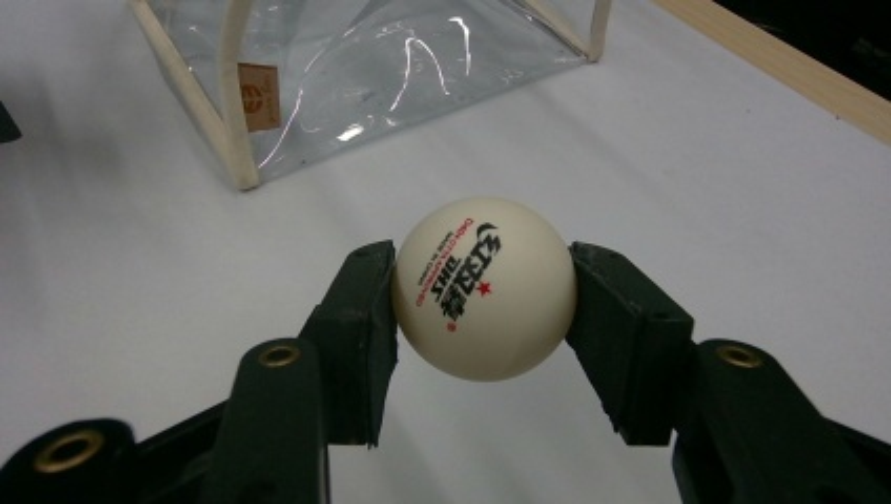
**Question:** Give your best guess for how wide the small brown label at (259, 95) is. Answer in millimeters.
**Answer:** 16

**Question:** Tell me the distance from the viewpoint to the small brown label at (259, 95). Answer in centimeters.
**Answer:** 21

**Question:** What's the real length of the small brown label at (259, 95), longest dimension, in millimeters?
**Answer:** 29

